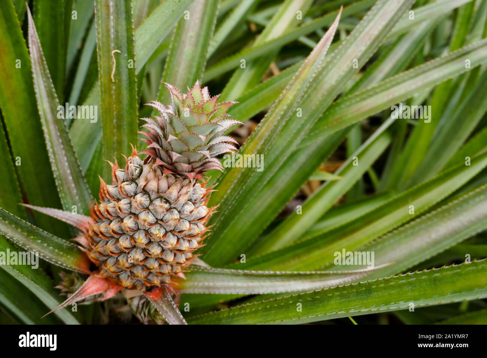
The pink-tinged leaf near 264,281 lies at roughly 482 millimetres from the camera.
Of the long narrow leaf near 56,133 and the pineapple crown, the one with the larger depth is the long narrow leaf.
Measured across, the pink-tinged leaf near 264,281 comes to 21 millimetres.
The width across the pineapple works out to 95 millimetres.
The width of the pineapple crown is 81 millimetres.
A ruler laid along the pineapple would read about 191 millimetres.
